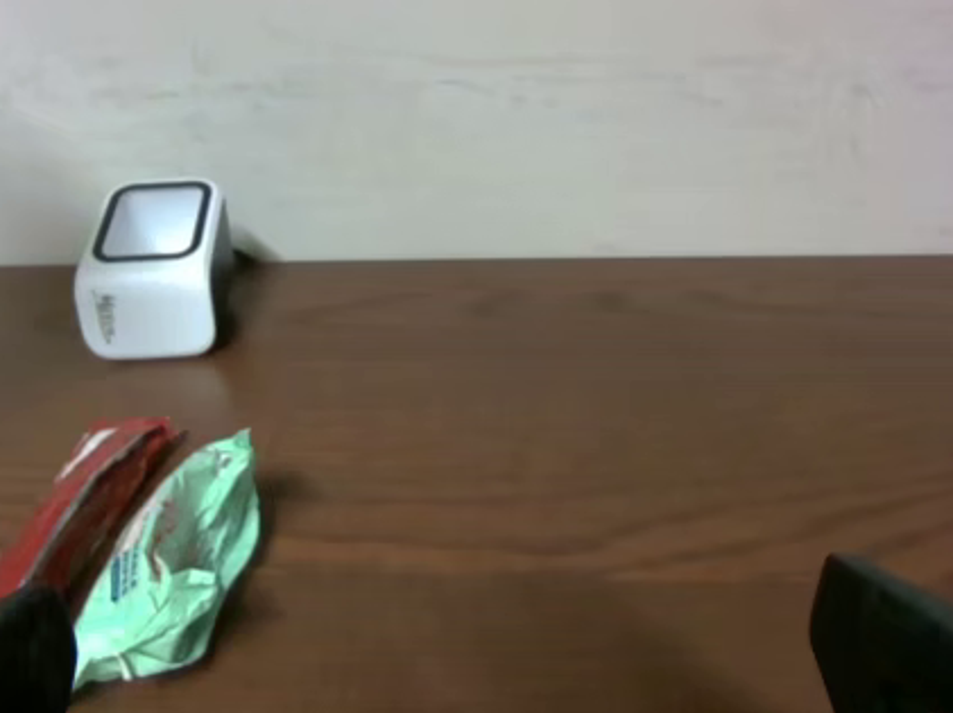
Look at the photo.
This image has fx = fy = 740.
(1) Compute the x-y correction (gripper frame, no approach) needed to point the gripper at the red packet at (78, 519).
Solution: It's 15.2 cm left and 12.0 cm down in the gripper's frame.
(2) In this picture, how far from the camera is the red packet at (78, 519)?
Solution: Somewhere near 31.6 cm.
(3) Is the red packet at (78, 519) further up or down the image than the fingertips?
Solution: In the image, the red packet at (78, 519) appears further up.
